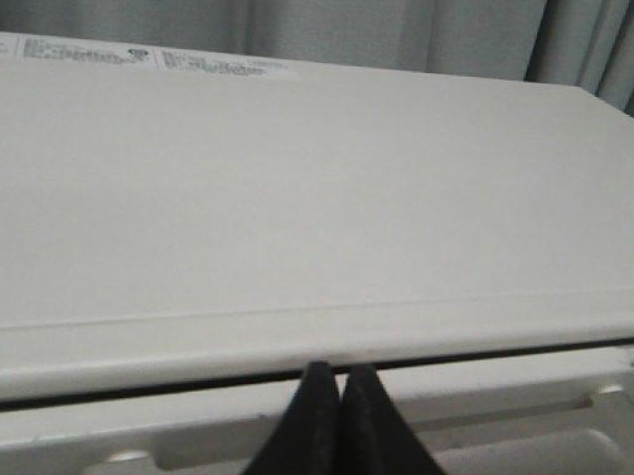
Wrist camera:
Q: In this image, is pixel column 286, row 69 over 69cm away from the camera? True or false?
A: False
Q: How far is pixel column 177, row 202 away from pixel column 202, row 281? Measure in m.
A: Somewhere around 0.035m.
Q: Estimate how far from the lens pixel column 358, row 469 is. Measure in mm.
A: Maybe 85mm.
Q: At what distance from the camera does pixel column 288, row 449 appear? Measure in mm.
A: That's 81mm.
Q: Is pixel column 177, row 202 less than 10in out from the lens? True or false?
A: True
